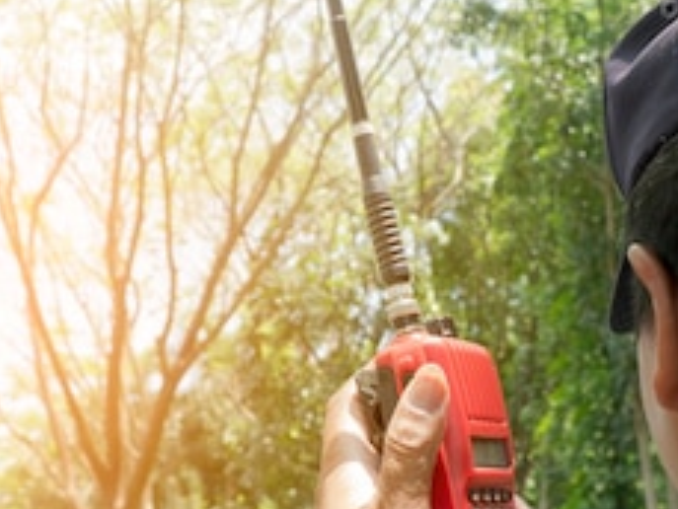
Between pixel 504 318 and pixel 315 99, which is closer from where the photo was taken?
pixel 315 99

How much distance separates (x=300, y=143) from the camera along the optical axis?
16.9m

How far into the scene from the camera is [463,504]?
1024 millimetres

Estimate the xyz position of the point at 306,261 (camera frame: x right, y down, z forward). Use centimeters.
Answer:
(-40, 10, 2040)

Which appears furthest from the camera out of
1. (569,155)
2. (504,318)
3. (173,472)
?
(173,472)

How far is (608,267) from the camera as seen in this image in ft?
50.7

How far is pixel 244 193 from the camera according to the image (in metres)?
16.6

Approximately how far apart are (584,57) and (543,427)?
4171 millimetres

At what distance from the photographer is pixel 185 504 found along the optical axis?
2664 centimetres

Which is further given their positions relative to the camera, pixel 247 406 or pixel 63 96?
pixel 247 406

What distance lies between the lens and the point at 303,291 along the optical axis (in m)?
21.3

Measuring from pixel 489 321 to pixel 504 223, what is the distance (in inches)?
87.6

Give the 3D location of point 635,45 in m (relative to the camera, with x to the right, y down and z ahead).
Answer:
(0.18, -0.13, 1.00)

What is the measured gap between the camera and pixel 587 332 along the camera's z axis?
1592 cm

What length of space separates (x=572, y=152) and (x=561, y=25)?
3.84 feet

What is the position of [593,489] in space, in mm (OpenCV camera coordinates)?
(2508, 2316, 16015)

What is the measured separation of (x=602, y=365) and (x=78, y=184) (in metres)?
5.37

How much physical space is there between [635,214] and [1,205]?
15.2 meters

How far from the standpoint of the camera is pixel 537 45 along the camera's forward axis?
1545 centimetres

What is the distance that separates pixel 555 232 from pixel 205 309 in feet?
12.0

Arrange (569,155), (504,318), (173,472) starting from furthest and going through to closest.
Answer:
(173,472), (504,318), (569,155)

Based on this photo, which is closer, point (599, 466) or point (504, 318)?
point (599, 466)

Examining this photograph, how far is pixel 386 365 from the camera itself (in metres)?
1.09
